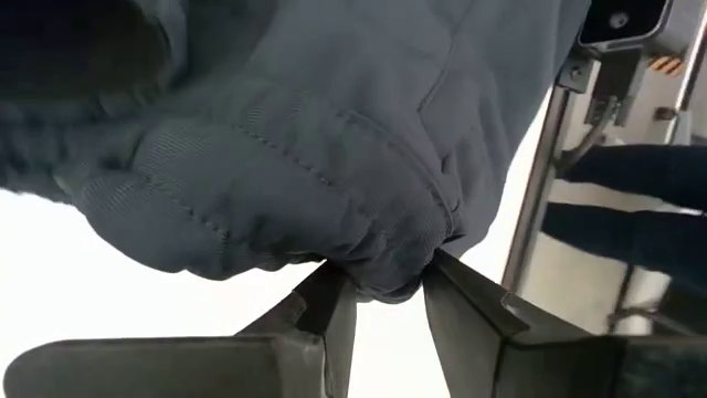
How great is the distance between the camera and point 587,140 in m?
0.232

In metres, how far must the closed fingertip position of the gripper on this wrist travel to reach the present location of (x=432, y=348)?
0.149

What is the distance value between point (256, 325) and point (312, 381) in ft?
0.057

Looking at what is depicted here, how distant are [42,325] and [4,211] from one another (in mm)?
51

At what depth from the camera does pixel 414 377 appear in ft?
0.755

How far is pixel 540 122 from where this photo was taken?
225mm

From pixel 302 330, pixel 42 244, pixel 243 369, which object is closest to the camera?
pixel 243 369

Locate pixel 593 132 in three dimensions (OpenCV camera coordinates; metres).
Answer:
(0.152, -0.045, 0.227)

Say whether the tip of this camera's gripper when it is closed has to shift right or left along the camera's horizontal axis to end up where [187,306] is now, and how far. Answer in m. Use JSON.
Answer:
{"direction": "left", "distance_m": 0.092}

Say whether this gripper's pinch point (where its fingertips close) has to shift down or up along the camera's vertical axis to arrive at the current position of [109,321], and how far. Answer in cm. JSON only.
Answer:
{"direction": "down", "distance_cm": 3.5}

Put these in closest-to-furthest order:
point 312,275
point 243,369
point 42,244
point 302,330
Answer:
point 243,369, point 302,330, point 312,275, point 42,244

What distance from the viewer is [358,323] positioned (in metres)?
0.208

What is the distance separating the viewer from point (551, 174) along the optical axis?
234 mm

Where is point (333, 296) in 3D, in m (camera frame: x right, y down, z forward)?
(-0.005, 0.019, 0.072)

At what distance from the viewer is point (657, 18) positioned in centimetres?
18.8

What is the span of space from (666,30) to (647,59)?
0.019 meters

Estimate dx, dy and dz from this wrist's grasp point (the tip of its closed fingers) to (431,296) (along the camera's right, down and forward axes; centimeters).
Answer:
(1.0, 0.6, -1.5)

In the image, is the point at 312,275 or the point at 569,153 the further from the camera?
the point at 569,153

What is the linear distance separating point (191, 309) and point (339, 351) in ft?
0.430

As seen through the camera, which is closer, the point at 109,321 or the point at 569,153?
the point at 109,321

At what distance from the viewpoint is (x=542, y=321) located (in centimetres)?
6.2

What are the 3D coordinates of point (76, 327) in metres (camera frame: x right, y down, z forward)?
(-0.124, 0.055, 0.157)

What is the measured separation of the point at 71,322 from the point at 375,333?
150mm

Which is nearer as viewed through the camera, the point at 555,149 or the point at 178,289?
the point at 178,289

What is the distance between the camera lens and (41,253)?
0.483ft

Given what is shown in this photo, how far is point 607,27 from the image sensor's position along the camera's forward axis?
0.207m

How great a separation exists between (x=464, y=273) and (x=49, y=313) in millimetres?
174
